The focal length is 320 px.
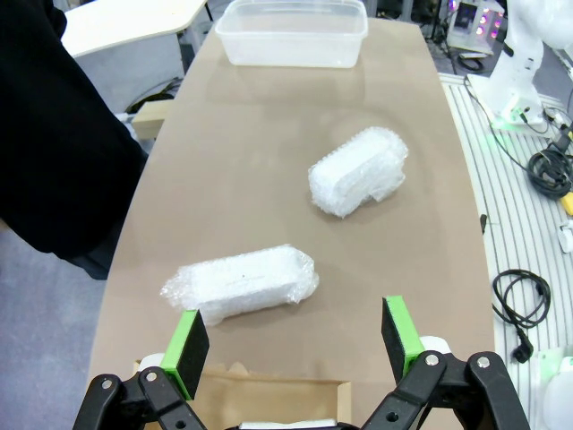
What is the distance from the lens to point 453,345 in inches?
15.43

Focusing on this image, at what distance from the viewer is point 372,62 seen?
26.99 inches

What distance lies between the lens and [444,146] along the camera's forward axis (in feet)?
1.832

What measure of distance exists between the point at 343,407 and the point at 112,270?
400 mm

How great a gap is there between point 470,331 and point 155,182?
568 mm

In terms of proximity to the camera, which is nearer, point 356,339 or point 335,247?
point 356,339

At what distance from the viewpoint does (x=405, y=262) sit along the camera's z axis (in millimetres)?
456

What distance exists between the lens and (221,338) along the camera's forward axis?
1.369ft

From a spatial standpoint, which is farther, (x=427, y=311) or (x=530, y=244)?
(x=530, y=244)

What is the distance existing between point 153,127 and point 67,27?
0.737 metres

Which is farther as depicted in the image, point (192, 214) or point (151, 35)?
point (151, 35)

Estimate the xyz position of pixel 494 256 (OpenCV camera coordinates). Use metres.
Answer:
(0.429, 0.074, 0.588)

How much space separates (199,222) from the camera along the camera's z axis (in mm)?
503

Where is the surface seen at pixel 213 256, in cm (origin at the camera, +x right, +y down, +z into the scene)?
(-11.4, 5.3, 47.5)

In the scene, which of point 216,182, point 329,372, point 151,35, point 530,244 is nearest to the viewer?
point 329,372

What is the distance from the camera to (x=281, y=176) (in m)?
0.539

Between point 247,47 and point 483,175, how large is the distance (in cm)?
62.2

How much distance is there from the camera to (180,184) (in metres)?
0.541

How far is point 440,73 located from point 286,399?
971 millimetres

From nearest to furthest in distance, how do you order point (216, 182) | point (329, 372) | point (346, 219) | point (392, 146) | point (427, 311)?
point (329, 372)
point (427, 311)
point (392, 146)
point (346, 219)
point (216, 182)

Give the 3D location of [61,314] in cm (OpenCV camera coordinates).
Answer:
(-122.6, 50.2, 139.0)

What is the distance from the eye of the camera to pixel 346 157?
44.8 cm

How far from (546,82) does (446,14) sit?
3.494 ft
